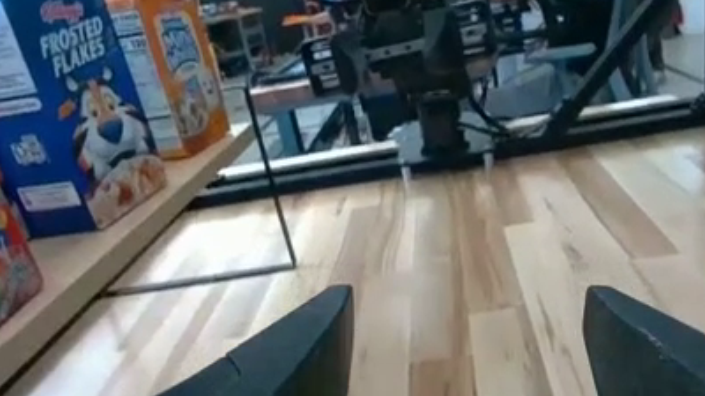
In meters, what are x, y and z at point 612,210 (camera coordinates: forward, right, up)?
(0.525, 0.251, -0.012)

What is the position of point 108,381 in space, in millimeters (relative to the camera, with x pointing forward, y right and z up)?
(456, -184, -140)

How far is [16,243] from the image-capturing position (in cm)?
24.6

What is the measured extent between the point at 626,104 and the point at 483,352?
0.547 meters

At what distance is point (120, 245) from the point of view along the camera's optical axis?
29.7 cm

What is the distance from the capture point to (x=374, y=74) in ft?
1.836

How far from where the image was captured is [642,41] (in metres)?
0.669

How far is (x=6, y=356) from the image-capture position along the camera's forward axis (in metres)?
0.218

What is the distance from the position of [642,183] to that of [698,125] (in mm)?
210

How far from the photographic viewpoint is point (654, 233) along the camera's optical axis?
0.467m

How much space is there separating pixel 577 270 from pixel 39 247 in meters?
0.366

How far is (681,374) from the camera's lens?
2.68 inches

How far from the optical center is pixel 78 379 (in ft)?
1.541

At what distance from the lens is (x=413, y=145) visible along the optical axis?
77.9 centimetres

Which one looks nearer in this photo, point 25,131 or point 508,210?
point 25,131

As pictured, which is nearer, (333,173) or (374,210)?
(374,210)

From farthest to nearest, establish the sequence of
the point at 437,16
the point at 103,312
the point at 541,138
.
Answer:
1. the point at 541,138
2. the point at 103,312
3. the point at 437,16

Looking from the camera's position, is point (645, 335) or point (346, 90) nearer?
point (645, 335)

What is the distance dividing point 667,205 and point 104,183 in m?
0.469

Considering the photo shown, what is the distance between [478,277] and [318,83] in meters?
0.251

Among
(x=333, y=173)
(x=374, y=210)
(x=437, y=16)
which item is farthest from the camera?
(x=333, y=173)

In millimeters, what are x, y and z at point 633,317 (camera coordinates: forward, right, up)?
(85, 44, -19)

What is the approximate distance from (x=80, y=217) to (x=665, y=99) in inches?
29.71
